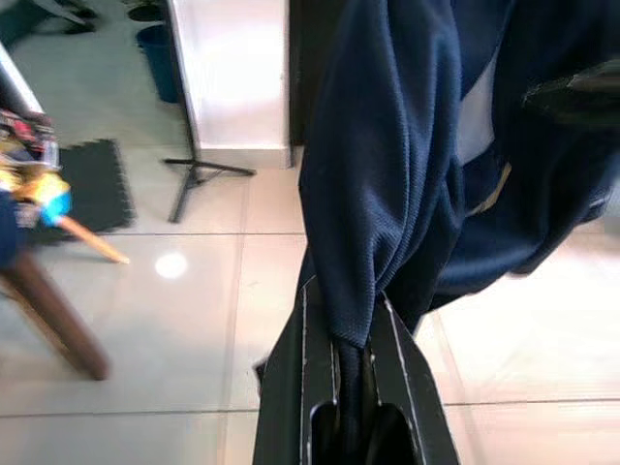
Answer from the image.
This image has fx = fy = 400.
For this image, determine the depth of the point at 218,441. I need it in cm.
About 83.3 cm.
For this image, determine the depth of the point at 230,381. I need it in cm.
About 91.7 cm.
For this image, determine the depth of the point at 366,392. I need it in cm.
About 6.9 cm.
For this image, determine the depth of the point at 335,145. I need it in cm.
About 8.5 cm.
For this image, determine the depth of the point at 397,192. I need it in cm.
About 8.4 cm.
